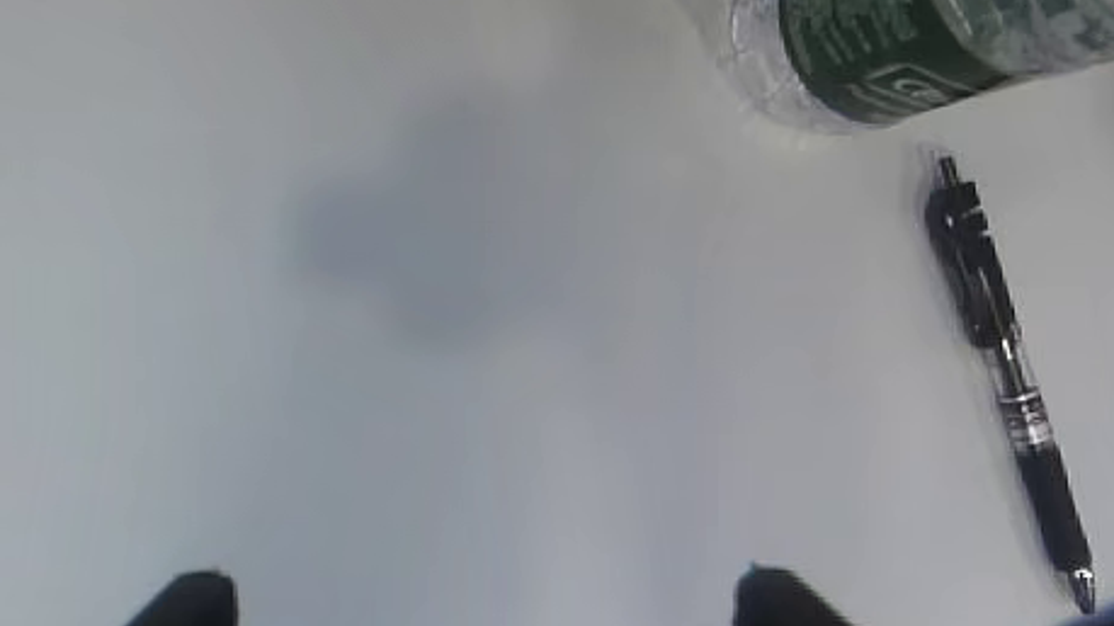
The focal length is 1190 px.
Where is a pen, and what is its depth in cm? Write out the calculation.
Position in the image: (957, 219)
Endpoints: (939, 170), (1078, 607)
Size in pixels = √((1078 − 939)² + (607 − 170)²) = 459 px
Real size ≈ 14.3 cm
Depth = focal length × real size ÷ size in pixels = 1190 × 14.3 ÷ 459 = 37.1 cm
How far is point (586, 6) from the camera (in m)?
0.325
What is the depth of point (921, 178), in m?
0.360
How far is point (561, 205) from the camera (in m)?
0.321
